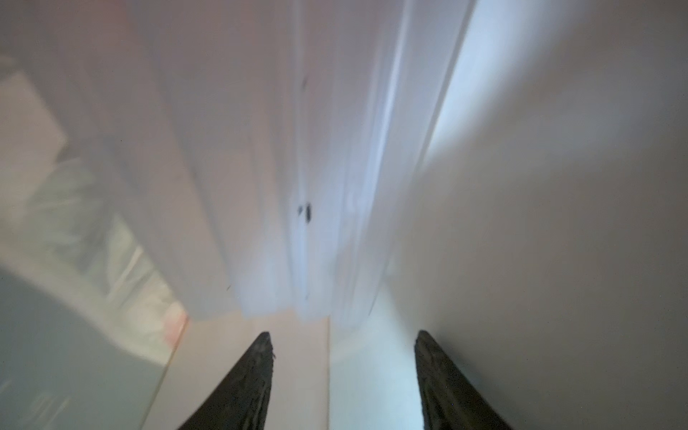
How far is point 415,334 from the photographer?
0.384ft

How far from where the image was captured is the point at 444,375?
0.071 m

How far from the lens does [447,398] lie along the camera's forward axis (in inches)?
2.65

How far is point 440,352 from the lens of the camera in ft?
0.262
